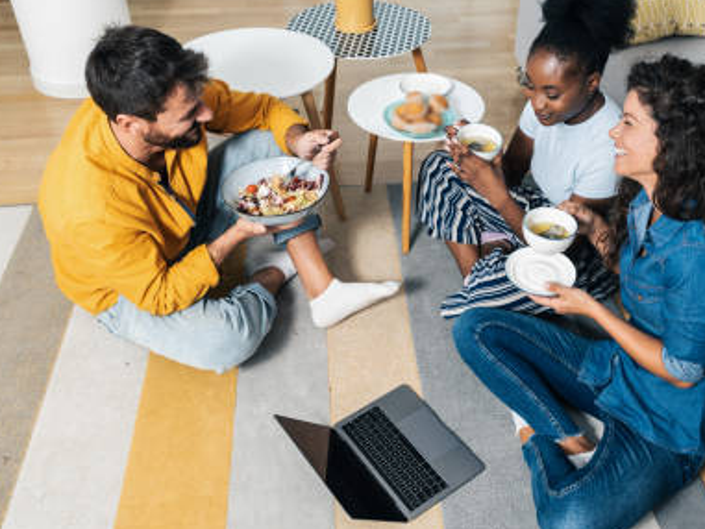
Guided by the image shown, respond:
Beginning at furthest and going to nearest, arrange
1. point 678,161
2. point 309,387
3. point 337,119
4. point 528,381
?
point 337,119, point 309,387, point 528,381, point 678,161

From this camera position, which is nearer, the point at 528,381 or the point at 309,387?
the point at 528,381

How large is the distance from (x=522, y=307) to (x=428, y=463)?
444 millimetres

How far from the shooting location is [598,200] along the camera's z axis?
65.4 inches

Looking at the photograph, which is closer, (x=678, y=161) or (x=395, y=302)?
(x=678, y=161)

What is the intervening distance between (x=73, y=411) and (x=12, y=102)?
5.85 feet

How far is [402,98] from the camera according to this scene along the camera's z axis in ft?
6.73

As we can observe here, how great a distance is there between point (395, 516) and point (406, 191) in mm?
959

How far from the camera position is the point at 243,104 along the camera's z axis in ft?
6.42

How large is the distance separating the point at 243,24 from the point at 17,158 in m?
1.35

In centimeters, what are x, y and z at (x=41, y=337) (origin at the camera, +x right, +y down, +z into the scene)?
(-85, 20, 205)

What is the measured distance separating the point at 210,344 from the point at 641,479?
1046mm

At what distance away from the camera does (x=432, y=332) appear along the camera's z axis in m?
1.98

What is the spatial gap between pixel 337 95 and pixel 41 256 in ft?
4.45

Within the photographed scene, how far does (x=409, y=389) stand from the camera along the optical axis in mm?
1836

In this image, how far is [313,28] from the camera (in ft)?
7.56

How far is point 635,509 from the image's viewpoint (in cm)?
138

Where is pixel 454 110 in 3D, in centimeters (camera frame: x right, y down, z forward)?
(30, -45, 198)

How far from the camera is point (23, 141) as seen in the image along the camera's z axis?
2842 millimetres

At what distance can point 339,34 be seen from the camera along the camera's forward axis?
7.42 feet

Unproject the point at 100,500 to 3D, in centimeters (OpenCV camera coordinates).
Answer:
(-55, 52, 166)

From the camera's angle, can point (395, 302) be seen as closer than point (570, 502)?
No

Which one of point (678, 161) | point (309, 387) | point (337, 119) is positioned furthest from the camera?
point (337, 119)
